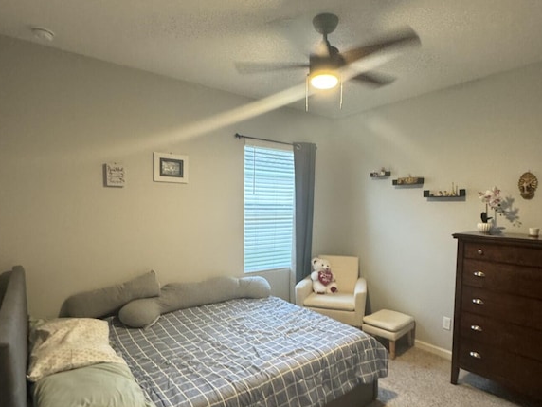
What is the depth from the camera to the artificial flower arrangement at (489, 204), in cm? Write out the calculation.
Opposite edges: (492, 186), (495, 221)
Actual size parallel to the image plane ≈ 29.8 cm
Apparent size = √((495 - 492)² + (221 - 186)²) = 35 px
Focal length ≈ 320 px
Distance from the camera = focal length · actual size / apparent size = 320 · 29.8 / 35 = 272.5 cm
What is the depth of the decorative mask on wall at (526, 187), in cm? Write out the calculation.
Opposite edges: (528, 171), (528, 200)
Actual size parallel to the image plane ≈ 24.1 cm
Apparent size = 200 - 171 = 29 px
Distance from the camera = focal length · actual size / apparent size = 320 · 24.1 / 29 = 265.9 cm
